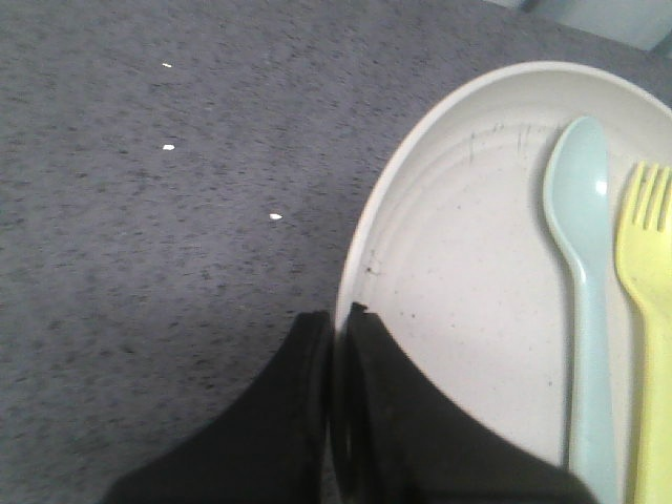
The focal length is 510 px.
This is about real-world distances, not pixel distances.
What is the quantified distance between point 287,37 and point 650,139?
0.252 m

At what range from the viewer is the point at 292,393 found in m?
0.082

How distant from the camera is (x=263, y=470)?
6.0 centimetres

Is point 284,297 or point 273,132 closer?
point 284,297

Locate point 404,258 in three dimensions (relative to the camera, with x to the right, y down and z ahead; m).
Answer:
(0.022, 0.010, 0.167)

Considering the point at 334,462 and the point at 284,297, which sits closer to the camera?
the point at 334,462

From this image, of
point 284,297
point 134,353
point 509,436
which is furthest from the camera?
point 284,297

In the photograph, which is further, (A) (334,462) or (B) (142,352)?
(B) (142,352)

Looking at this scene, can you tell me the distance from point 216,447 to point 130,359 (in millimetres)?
198

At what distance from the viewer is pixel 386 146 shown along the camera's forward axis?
13.82 inches

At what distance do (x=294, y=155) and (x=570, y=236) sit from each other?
7.07 inches

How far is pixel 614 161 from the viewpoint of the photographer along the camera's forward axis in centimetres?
21.2

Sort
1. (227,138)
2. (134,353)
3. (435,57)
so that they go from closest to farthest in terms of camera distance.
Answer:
(134,353) → (227,138) → (435,57)

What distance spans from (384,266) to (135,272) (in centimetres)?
15.5

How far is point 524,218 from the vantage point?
19.3 cm

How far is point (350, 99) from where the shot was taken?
36.2cm

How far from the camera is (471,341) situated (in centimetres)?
17.4

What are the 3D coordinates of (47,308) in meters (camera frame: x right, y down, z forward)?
(-0.136, 0.037, 0.244)

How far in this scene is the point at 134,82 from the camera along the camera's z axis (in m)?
0.317

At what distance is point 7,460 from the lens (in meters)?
0.212

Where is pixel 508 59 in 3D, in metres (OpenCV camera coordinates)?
(0.144, -0.142, 0.435)

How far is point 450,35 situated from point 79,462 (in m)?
0.390

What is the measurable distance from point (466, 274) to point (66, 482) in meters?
0.184
